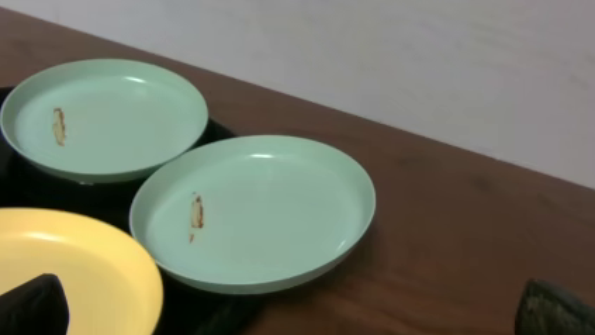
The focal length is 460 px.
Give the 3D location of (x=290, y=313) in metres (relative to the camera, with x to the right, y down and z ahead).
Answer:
(-0.005, 0.099, 0.316)

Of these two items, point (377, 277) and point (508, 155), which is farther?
point (508, 155)

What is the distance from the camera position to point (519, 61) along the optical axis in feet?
1.762

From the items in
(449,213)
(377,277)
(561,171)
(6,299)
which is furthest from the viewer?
(561,171)

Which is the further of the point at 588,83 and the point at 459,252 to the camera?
the point at 588,83

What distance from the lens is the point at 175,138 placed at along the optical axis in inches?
16.81

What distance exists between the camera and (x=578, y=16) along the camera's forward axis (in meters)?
0.501

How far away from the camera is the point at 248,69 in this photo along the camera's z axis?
63.3 cm

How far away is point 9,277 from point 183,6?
0.443 meters

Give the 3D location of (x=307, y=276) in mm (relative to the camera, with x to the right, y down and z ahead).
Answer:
(6, 70, 295)

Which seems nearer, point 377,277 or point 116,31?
point 377,277

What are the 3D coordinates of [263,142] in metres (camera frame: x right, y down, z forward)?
(-0.031, -0.023, 0.413)

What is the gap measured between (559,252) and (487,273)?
0.102m

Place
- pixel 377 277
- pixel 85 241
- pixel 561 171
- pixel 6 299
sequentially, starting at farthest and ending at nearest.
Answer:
pixel 561 171 → pixel 377 277 → pixel 85 241 → pixel 6 299

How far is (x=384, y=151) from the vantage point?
55.1 centimetres

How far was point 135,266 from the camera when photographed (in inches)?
11.53

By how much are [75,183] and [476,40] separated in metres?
0.459

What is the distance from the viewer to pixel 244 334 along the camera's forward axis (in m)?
0.294

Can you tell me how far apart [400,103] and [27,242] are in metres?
0.453

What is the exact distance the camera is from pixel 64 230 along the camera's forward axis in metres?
0.310

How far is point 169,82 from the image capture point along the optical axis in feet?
1.574

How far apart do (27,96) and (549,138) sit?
0.589m

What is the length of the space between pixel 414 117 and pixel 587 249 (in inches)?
9.65
